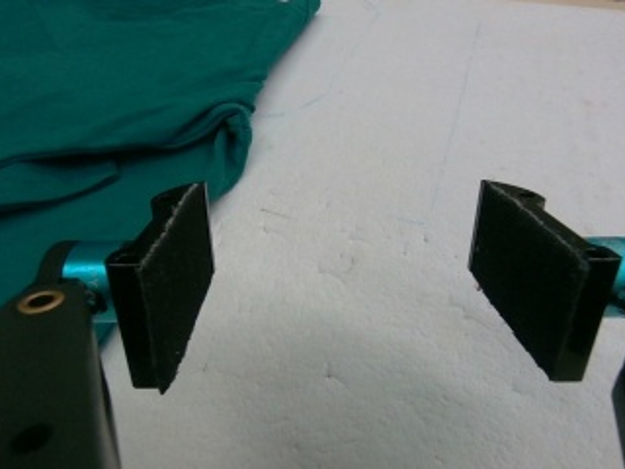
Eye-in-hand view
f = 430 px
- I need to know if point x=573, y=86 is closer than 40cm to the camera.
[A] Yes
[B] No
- [A] Yes
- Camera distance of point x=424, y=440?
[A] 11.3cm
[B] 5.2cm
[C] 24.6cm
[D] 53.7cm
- [A] 11.3cm
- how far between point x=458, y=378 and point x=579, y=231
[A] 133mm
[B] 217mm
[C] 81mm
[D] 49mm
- [C] 81mm
